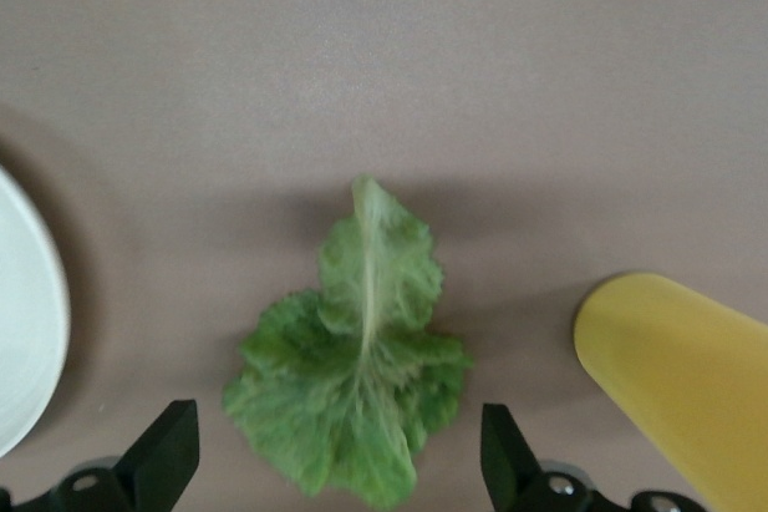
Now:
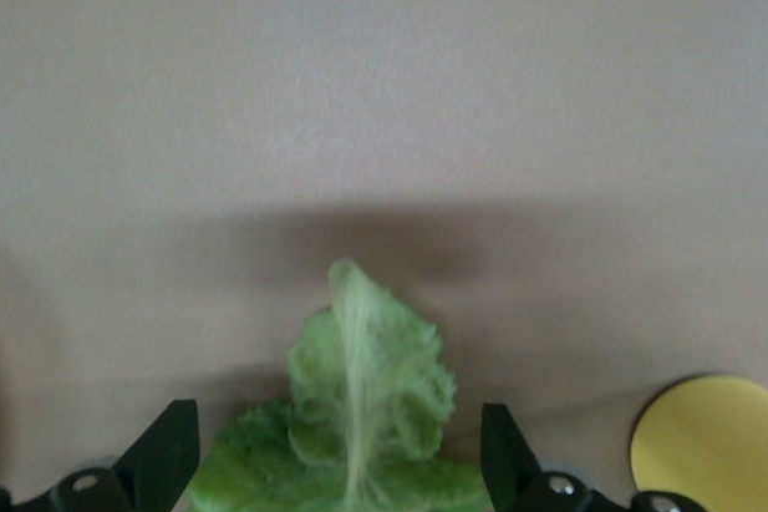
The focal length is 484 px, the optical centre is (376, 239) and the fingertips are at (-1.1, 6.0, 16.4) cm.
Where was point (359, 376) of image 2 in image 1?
[372, 260]
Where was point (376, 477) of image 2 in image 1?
[383, 341]
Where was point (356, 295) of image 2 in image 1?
[372, 199]
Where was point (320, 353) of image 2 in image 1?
[342, 248]
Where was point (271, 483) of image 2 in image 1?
[304, 349]
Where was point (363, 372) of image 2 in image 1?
[376, 257]
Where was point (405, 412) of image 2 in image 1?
[405, 292]
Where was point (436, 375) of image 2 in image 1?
[428, 267]
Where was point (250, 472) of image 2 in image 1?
[288, 340]
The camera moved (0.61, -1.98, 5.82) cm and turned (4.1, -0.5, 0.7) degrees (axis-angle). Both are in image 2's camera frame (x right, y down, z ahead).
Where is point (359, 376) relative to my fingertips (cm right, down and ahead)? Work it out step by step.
In image 1: (372, 260)
Lens distortion: small
Corrected for the turn = (372, 260) rotated by (-4.1, 0.5, -0.7) degrees = (377, 295)
Shift in y = 295 - 376 = -81 px
Pixels from centre = 295 - 239 = 56 px
Depth = (focal length * move down - pixels from centre * move ahead) / shift = (484 * (-1.98) - 56 * 5.82) / (-81) = (-958.32 - 325.92) / (-81) = -1284.24 / (-81) = 15.9 cm
Right of the camera = (x - centre x) * depth / focal length = (359 - 376) * 15.9 / 484 = -0.6 cm
Down from the camera = (y - centre y) * depth / focal length = (376 - 239) * 15.9 / 484 = 4.5 cm
From the fingertips = (right, down, depth) - fingertips = (-0.6, 4.5, 15.9) - (-1.1, 6.0, 16.4) = (0.5, -1.5, -0.5) cm
Between the fingers? maybe
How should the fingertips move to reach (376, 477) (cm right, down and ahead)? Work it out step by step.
In image 1: (383, 341)
Lens distortion: small
Corrected for the turn = (383, 341) rotated by (-4.1, 0.5, -0.7) degrees = (389, 378)
Shift in y = 378 - 477 = -99 px
Pixels from centre = 378 - 239 = 139 px
Depth = (focal length * move down - pixels from centre * move ahead) / shift = (484 * (-1.98) - 139 * 5.82) / (-99) = (-958.32 - 808.98) / (-99) = -1767.3 / (-99) = 17.9 cm
Right of the camera = (x - centre x) * depth / focal length = (376 - 376) * 17.9 / 484 = 0.0 cm
Down from the camera = (y - centre y) * depth / focal length = (477 - 239) * 17.9 / 484 = 8.8 cm
From the fingertips = (right, down, depth) - fingertips = (0.0, 8.8, 17.9) - (-1.1, 6.0, 16.4) = (1.1, 2.8, 1.5) cm
Between the fingers? no
